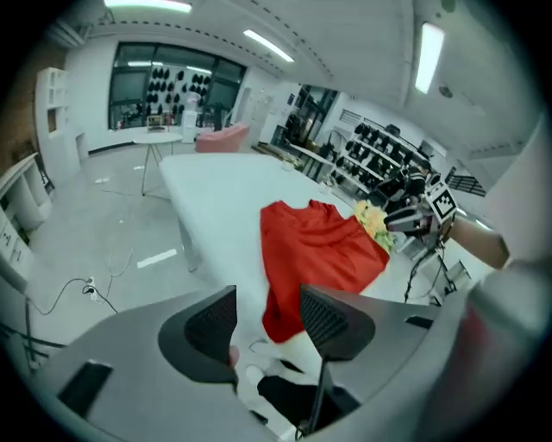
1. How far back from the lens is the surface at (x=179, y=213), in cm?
The depth is 24.5 centimeters.
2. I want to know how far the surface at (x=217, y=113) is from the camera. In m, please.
It's 1.993 meters away.
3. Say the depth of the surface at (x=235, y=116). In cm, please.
334.1 centimeters, roughly.
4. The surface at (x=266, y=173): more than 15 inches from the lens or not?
yep
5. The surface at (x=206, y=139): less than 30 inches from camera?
nope
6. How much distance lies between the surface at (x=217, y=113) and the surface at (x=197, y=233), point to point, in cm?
293.2 centimeters or so.
